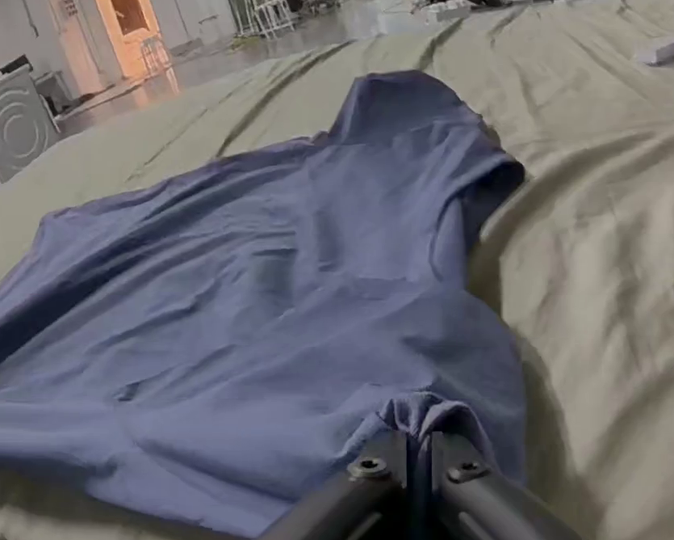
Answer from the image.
Quick one: depth of the surface at (42, 25)? No need to be exact. Don't use digits. Answer: Two hundred forty inches
Tell me how far into the scene the surface at (522, 470) sits, measured from the camera. No need to be exact. Don't use digits. Answer: Seven inches
What depth would a depth sensor at the camera report for the surface at (57, 234)? No need to be exact. Don't use digits. Answer: Twenty-two inches
Does the surface at (159, 156) sit beyond the 43 inches mark from the camera? Return a boolean. Answer: False
Q: distance between the surface at (450, 369) and the surface at (42, 25)? No need to be exact. Don't use digits. Answer: Three hundred forty-eight inches
How far back from the lens is the surface at (384, 288)? No need to be exact. Don't use digits. Answer: Eleven inches
Give me the range from the camera to the surface at (450, 369). No need to be exact. Don't use digits. Answer: Seven inches
